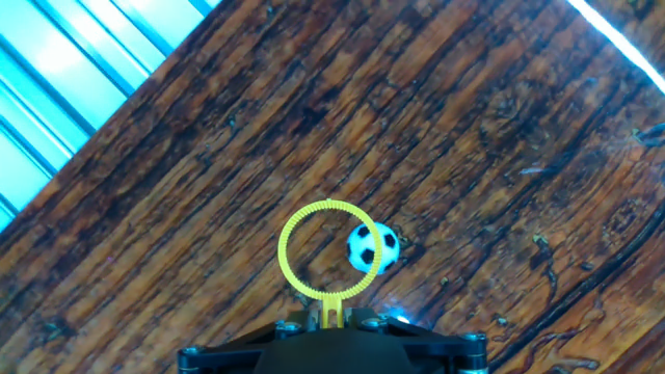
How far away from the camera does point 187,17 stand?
329mm

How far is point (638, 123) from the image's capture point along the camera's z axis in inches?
13.19

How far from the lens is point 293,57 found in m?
0.330

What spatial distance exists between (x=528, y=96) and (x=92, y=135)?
12.07 inches

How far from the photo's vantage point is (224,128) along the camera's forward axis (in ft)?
1.081

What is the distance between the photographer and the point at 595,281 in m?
0.336

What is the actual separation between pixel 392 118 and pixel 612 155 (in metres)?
0.159

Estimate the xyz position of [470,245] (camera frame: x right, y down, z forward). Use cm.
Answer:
(9.5, 3.7, 33.4)

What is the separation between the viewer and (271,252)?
0.331 metres

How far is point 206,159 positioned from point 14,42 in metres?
0.158

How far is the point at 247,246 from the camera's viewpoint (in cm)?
33.1

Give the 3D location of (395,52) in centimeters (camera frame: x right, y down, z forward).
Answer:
(4.1, -10.0, 33.1)

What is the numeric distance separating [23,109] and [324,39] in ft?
0.708

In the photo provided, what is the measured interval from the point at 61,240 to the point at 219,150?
127 millimetres

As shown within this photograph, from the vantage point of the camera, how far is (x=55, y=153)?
1.077 feet

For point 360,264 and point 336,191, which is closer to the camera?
point 360,264

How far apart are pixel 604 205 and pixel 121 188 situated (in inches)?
13.42

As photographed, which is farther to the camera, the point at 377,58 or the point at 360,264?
the point at 377,58

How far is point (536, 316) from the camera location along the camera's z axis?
0.336 meters

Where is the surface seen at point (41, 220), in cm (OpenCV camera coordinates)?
(-20.6, 1.9, 32.8)
